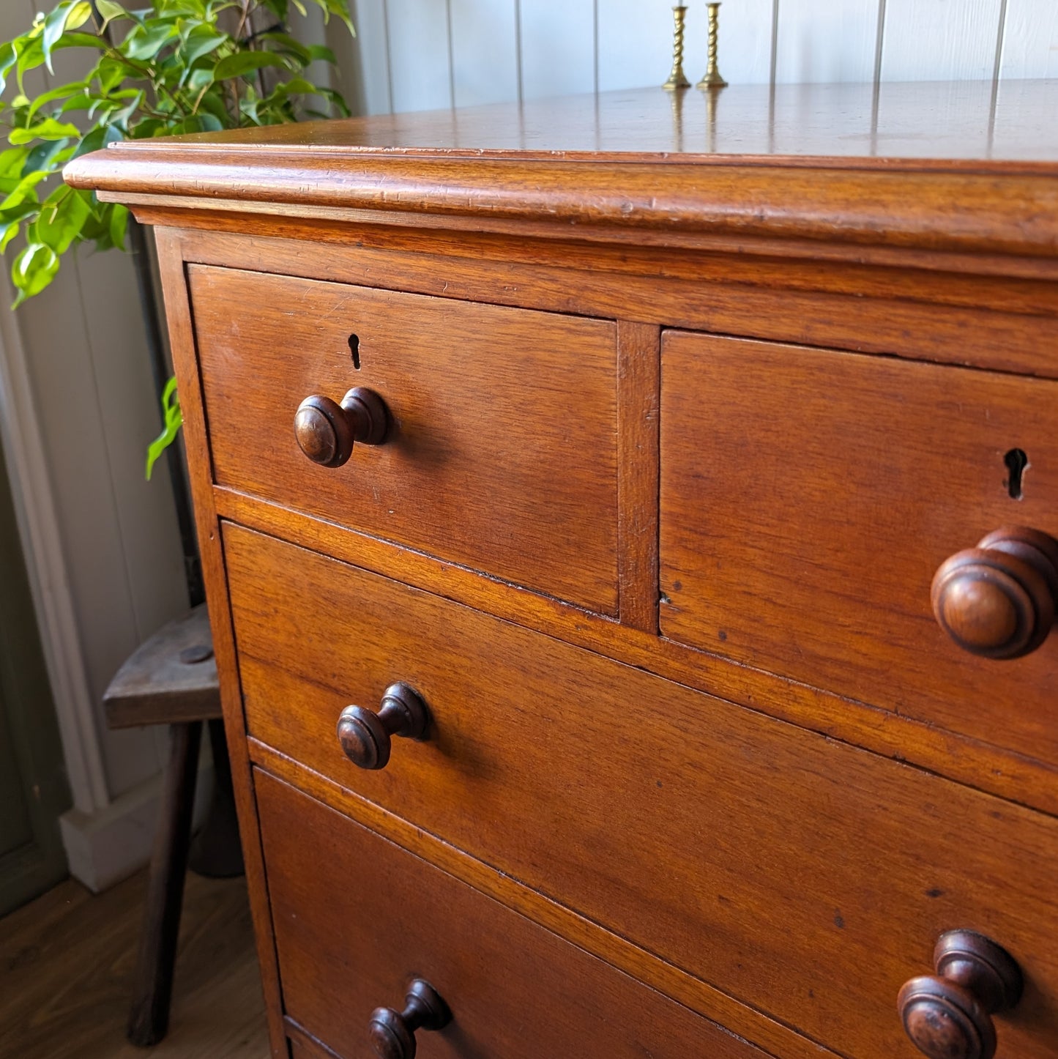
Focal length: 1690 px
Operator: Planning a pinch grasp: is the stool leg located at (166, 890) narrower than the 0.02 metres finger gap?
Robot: no
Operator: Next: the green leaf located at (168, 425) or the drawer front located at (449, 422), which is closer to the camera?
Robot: the drawer front
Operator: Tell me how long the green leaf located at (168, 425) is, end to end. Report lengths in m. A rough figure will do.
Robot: approx. 0.1 metres
